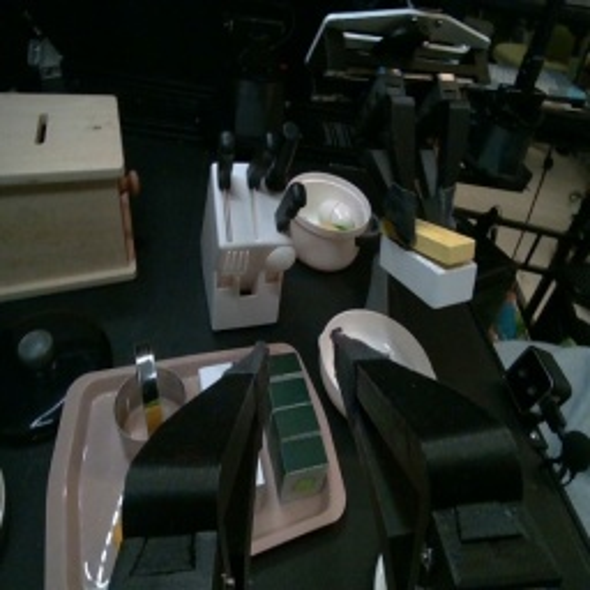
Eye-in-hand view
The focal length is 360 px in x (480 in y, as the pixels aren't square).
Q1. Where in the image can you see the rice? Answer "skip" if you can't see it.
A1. skip

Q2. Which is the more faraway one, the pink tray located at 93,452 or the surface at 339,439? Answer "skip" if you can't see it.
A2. the surface at 339,439

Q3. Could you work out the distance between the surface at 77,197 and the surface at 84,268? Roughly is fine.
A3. 7 cm

